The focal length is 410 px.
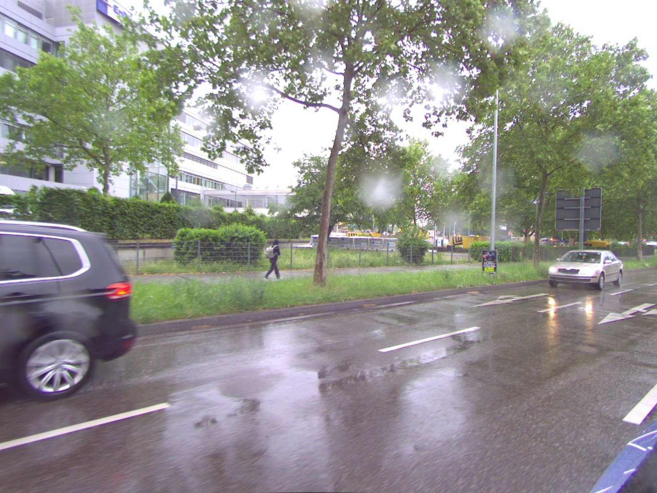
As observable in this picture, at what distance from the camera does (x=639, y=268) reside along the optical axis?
29212 millimetres

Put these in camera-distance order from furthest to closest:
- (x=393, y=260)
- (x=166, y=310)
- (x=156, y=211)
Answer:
1. (x=393, y=260)
2. (x=156, y=211)
3. (x=166, y=310)

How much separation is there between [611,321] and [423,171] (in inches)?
1599

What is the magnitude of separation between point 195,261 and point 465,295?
11341 millimetres

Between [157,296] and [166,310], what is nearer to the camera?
[166,310]

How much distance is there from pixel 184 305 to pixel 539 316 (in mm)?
7350

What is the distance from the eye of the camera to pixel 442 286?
13.0m

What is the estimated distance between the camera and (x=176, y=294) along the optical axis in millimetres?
8314

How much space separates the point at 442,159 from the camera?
4679 centimetres

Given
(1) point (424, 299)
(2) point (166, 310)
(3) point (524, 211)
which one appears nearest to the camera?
(2) point (166, 310)

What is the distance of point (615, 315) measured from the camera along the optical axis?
30.4ft

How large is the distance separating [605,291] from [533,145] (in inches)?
405

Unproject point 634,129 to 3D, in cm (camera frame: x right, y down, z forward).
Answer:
(1324, -490, 1815)

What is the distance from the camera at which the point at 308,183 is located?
32483mm

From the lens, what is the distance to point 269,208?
110 ft

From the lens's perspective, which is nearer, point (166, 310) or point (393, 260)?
point (166, 310)

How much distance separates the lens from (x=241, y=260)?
65.2 feet

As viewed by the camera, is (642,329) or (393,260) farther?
(393,260)

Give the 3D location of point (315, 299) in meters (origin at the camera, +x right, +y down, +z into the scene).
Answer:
(-0.32, 1.18, 9.39)

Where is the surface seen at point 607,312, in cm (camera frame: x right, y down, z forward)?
(637, 145, 960)

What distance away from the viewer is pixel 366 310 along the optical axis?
1026 centimetres

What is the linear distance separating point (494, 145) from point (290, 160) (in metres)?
16.8

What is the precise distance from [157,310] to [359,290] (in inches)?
223
